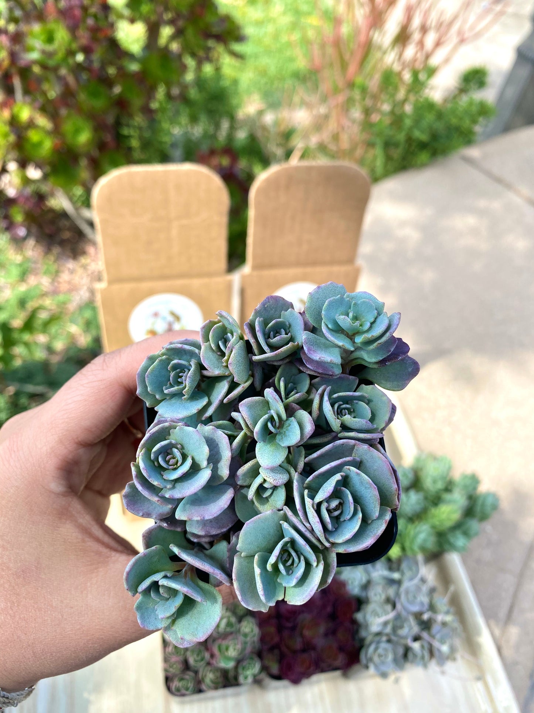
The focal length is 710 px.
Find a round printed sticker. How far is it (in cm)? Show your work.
Pixel: (164, 315)
Endpoints: (128, 322), (200, 309)
Size in the image = √((200 − 128)² + (322 − 309)²) = 73 px
Real size ≈ 4.5 cm
Depth = focal length × real size ÷ size in the image = 710 × 4.5 ÷ 73 = 43.8 cm
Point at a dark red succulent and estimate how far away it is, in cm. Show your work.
Pixel: (310, 635)
Endpoints: (262, 662), (356, 607)
Size in the image = √((356 − 262)² + (662 − 607)²) = 109 px
Real size ≈ 5.3 cm
Depth = focal length × real size ÷ size in the image = 710 × 5.3 ÷ 109 = 34.5 cm
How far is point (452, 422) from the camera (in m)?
0.53
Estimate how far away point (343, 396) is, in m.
0.23
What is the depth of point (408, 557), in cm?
38.1
